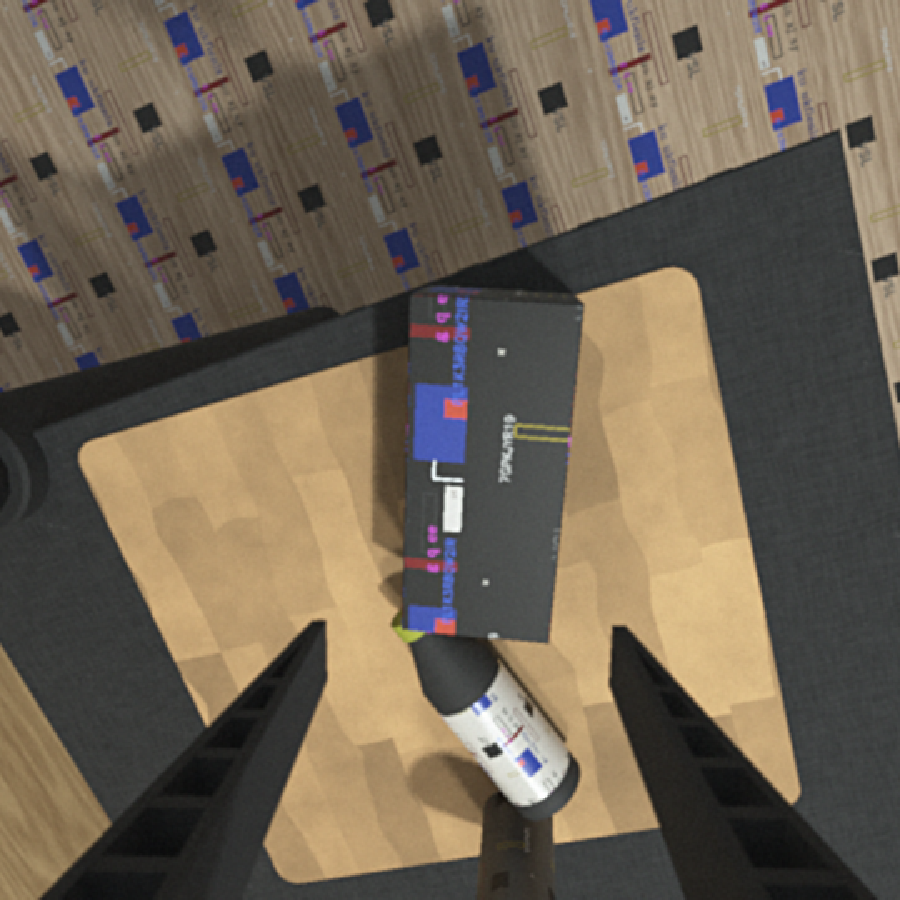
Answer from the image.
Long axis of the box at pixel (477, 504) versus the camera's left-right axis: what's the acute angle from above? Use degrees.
87
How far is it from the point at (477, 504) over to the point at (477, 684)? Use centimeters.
14
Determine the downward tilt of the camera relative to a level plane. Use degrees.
71
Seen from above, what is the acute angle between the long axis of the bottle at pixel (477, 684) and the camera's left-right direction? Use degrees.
54
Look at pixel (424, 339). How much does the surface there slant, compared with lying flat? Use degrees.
0
